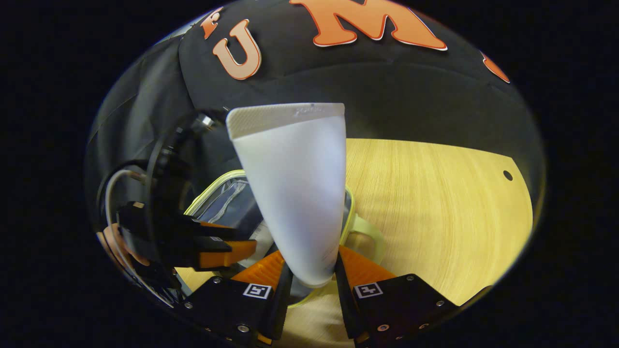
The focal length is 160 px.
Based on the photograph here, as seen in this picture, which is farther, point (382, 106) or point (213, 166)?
point (213, 166)

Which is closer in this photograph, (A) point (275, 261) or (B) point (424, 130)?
(A) point (275, 261)

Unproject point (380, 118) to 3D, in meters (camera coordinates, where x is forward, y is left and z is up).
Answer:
(0.405, -0.213, 0.208)

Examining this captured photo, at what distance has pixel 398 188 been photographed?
320mm

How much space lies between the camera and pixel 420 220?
0.799 ft

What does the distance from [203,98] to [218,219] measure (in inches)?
25.35

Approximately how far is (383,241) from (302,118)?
0.874 feet

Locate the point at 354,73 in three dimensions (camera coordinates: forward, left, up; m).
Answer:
(0.307, -0.116, 0.317)

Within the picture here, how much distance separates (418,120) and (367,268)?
1.531ft

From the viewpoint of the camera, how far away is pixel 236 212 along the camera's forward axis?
0.343 metres

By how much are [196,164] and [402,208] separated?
34.71 inches

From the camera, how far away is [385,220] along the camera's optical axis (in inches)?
10.77

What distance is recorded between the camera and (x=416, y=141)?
41.3 centimetres

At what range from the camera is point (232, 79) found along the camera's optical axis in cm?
41.7

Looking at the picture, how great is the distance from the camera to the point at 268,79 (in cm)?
39.1

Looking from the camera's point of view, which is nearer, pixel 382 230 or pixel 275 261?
pixel 275 261

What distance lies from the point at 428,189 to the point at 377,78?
0.343m

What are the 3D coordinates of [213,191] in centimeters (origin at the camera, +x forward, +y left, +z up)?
(41.2, 30.1, -4.4)

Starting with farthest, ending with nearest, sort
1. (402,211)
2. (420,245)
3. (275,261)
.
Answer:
1. (402,211)
2. (420,245)
3. (275,261)

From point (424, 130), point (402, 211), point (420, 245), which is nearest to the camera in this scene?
point (420, 245)

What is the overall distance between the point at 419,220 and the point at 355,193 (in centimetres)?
16.5

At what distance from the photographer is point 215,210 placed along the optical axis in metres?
0.370

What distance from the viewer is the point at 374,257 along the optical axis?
0.681ft
